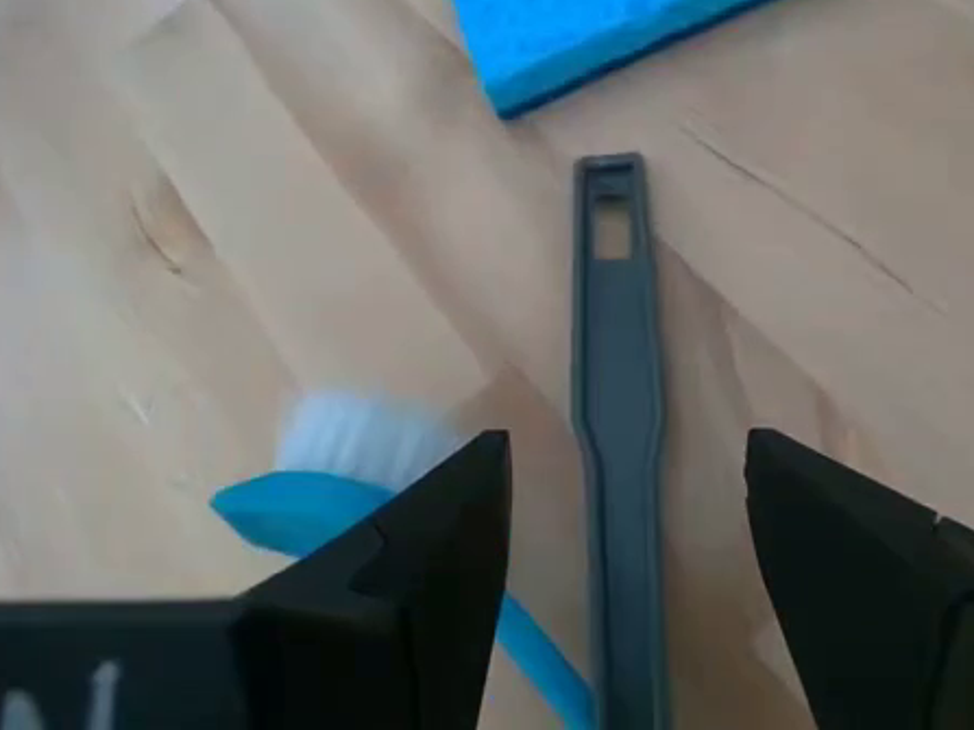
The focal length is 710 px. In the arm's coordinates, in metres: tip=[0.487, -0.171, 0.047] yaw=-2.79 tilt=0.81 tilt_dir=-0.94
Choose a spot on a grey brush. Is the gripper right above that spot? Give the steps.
Grey brush: at (615, 426)
Where the gripper would land: (678, 517)
Error right in the image ≈ -0.012 m
Error up in the image ≈ 0.020 m
Image right, in the arm's axes = (cos(yaw), sin(yaw)) = (cos(-2.79), sin(-2.79)) = (-0.939, -0.344)
Image up, in the arm's axes = (-sin(yaw), cos(yaw)) = (0.344, -0.939)
Move = error right · image right + error up · image up = -0.012 · (-0.939, -0.344) + 0.020 · (0.344, -0.939) = (0.018, -0.015) m
Goal = tip + move = (0.487, -0.171) + (0.018, -0.015) = (0.505, -0.186) m
Distance to move = √(0.018² + (-0.015)²) = 0.023 m
Lined up (within 0.02 m)? 0.023 ≥ 0.02, so no
